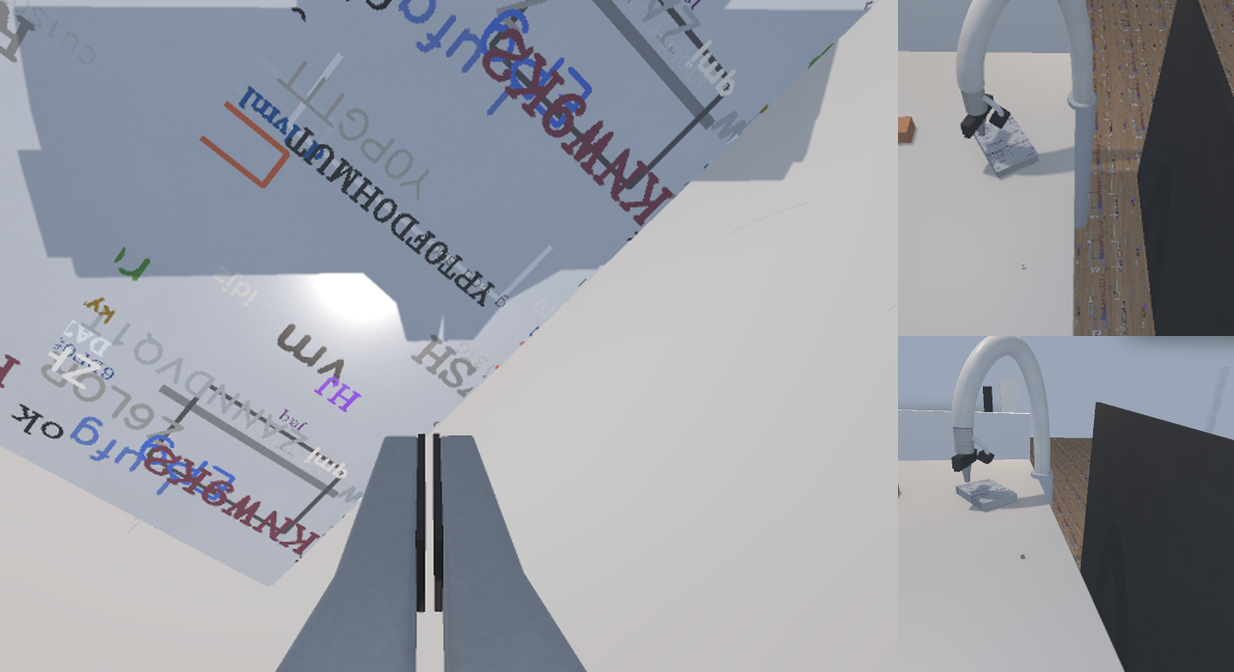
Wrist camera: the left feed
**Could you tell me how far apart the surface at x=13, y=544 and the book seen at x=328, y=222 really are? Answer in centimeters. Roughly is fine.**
My estimate is 14 centimeters.

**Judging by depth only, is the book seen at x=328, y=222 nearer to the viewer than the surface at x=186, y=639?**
yes

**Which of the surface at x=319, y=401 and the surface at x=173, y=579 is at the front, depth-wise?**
Should be the surface at x=319, y=401.

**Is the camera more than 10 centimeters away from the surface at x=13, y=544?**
yes

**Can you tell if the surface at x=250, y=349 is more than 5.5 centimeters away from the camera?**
yes

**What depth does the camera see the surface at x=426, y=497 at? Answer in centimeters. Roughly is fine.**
Roughly 17 centimeters from the viewpoint.

